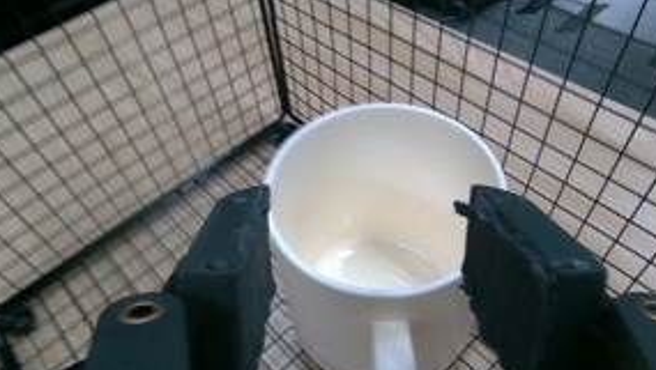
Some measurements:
> i need the depth for the mug seen at 371,205
A rough figure will do.
23 cm
> Need depth of the spot at pixel 235,111 from the camera. A rough figure will do.
35 cm
> What is the depth value of the spot at pixel 641,134? A rough figure will do.
30 cm
> I'm trying to figure out if the spot at pixel 558,332 or the spot at pixel 624,194 is closer to the camera. Which?
the spot at pixel 558,332
> What's the distance to the spot at pixel 150,182 from the camera position? A rough figure will do.
31 cm
> Range to the spot at pixel 567,120? A rough figure will do.
31 cm
> The spot at pixel 337,145 — depth? A rough figure will do.
20 cm
> What distance is there between the mug seen at 371,205 and the spot at pixel 624,194? A rough figure will do.
15 cm
